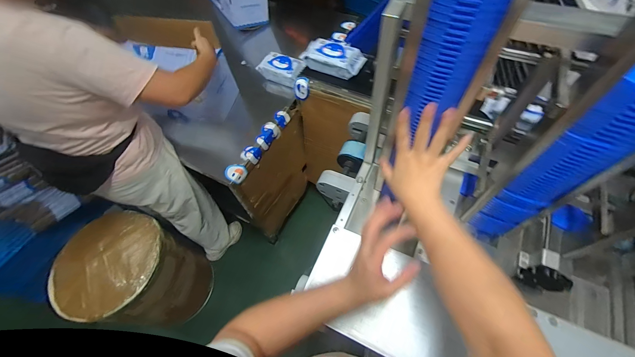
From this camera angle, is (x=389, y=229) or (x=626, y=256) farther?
(x=626, y=256)

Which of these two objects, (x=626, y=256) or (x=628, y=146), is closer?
(x=628, y=146)

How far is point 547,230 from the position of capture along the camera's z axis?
21.35 inches

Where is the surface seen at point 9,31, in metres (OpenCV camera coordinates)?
(-0.577, -0.276, 0.511)

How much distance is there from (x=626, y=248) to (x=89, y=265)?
4.820ft

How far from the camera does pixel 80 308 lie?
0.87 metres

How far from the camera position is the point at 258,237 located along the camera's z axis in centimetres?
150.8

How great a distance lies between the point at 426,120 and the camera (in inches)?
16.04

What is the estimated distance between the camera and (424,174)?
0.43 m

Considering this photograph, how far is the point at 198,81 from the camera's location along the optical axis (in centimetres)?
76.9

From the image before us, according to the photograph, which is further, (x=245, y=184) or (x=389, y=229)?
(x=245, y=184)

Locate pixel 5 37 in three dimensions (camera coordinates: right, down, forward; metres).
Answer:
(-0.600, -0.271, 0.525)

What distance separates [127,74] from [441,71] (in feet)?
2.14

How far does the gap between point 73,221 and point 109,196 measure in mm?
462

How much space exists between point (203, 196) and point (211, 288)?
534 mm

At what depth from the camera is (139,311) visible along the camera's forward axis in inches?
41.11

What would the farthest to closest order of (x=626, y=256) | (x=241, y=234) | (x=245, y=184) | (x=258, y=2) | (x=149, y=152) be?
(x=241, y=234) → (x=258, y=2) → (x=245, y=184) → (x=149, y=152) → (x=626, y=256)

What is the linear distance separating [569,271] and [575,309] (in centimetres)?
7.0

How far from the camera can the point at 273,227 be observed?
4.443ft

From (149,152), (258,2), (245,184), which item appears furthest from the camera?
(258,2)

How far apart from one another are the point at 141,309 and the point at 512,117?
131.8 cm

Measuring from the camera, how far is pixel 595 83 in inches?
11.41

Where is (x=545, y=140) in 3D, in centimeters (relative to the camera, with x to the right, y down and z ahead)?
(30.4, -5.0, 36.4)
